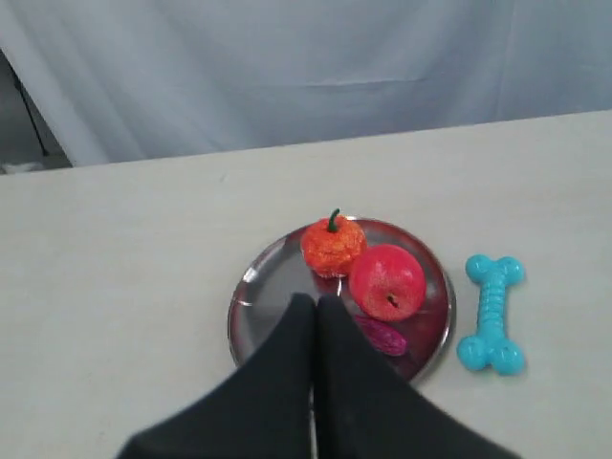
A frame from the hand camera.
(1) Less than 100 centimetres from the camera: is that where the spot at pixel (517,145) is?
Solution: yes
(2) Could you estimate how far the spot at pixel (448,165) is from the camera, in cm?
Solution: Roughly 68.4 centimetres from the viewpoint.
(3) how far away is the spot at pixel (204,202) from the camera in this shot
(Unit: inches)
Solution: 30.3 inches or so.
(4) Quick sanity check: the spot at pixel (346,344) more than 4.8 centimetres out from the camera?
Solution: yes
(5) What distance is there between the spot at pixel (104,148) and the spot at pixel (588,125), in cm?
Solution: Best guess: 118.9 centimetres.
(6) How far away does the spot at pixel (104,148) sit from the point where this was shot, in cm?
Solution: Looks like 135.4 centimetres.
